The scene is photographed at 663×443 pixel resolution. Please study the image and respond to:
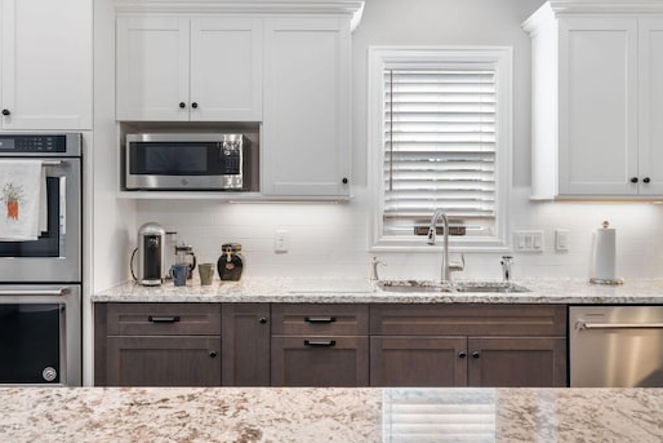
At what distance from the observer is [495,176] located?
326 centimetres

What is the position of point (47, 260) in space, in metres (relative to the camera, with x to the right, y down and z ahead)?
(-1.33, 0.18, 2.51)

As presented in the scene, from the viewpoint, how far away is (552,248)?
10.8 ft

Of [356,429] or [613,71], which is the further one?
[613,71]

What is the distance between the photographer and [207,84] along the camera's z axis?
285 cm

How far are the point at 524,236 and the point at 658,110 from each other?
951mm

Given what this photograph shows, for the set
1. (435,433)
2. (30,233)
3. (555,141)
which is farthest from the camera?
(555,141)

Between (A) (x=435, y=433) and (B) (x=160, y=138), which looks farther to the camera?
(B) (x=160, y=138)

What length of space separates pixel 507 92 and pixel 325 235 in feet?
4.47

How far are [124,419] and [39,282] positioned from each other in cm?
180

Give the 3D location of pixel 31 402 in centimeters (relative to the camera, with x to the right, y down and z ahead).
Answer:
(-60, 36, 107)

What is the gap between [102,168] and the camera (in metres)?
2.67

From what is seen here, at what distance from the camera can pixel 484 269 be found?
327cm

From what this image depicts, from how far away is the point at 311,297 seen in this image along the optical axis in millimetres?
2607

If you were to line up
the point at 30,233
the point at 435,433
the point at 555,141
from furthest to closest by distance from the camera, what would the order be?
the point at 555,141, the point at 30,233, the point at 435,433

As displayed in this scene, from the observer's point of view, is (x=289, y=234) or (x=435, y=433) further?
(x=289, y=234)

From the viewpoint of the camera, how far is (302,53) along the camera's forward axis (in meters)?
2.86

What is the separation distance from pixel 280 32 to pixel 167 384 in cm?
186

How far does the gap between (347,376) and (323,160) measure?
1093mm

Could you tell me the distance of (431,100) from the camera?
10.7 feet

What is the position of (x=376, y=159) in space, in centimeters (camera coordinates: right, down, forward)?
(26, -37, 324)

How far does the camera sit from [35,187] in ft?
8.06

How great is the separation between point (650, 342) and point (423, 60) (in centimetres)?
189
